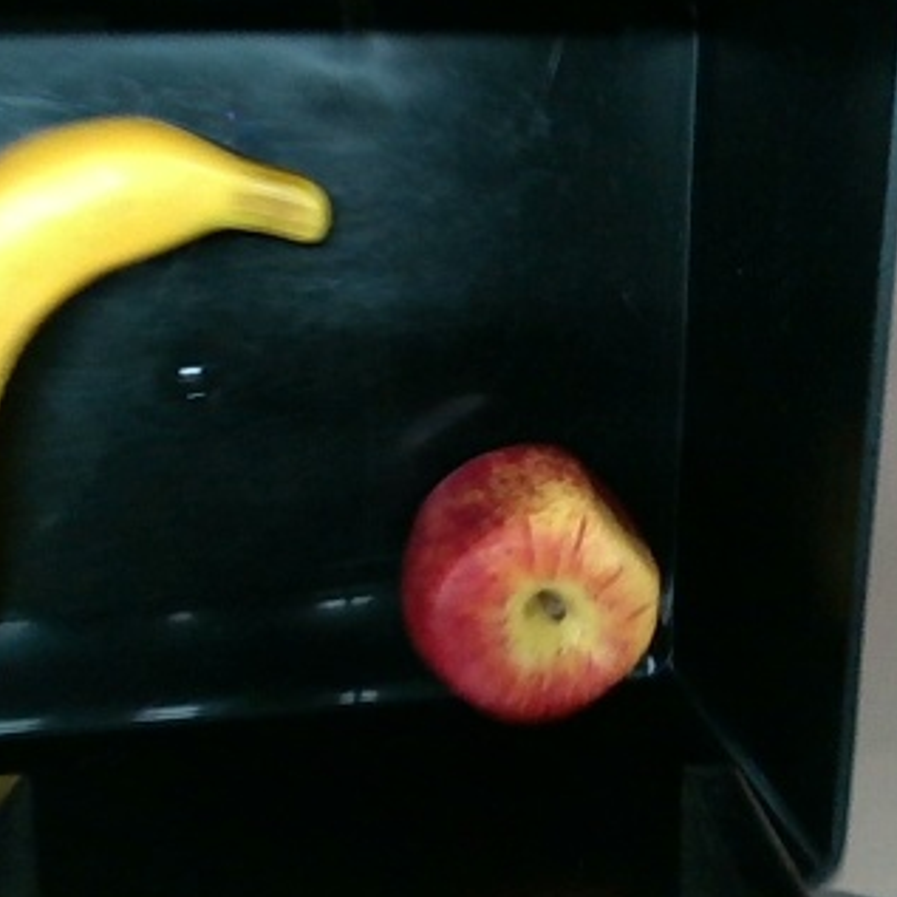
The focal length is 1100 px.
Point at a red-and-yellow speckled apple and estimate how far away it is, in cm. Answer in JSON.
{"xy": [527, 581], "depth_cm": 28.5}
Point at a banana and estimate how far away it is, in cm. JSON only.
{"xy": [80, 199], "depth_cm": 27.2}
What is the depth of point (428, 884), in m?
0.276
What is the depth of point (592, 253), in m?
0.333
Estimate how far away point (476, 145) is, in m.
0.319
